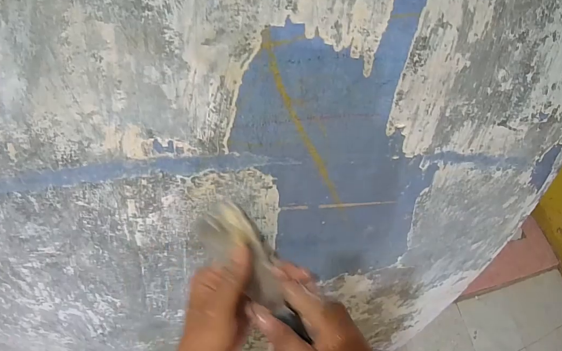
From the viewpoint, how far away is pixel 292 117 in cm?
22.6

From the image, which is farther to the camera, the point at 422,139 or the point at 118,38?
the point at 422,139

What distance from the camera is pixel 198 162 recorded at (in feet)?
0.768

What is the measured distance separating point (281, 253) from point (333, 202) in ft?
0.261

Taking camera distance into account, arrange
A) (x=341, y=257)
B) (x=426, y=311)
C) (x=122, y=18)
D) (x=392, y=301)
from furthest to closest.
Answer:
(x=426, y=311) > (x=392, y=301) > (x=341, y=257) > (x=122, y=18)

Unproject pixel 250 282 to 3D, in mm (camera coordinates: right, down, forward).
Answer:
(-25, 91, 273)

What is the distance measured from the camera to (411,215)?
33.7cm

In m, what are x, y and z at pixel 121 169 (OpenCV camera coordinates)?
(-0.114, -0.007, 0.222)

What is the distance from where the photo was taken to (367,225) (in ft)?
1.090

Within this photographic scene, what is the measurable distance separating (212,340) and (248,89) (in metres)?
0.196

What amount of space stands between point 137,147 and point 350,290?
335 millimetres

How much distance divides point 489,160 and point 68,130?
0.379 m

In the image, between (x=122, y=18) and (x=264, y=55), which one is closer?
(x=122, y=18)

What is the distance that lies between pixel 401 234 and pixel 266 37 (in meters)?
0.269

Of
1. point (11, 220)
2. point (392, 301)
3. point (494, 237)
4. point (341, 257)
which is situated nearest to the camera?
point (11, 220)

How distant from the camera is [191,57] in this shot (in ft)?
0.593

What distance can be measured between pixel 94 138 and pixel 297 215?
18.4 centimetres

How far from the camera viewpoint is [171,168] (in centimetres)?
23.2

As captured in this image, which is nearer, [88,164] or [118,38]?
[118,38]

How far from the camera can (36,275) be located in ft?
0.902

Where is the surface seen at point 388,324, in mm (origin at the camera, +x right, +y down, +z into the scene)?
(214, 272, 566)

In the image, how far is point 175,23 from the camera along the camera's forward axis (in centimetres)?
16.4

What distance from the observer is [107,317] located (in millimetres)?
362
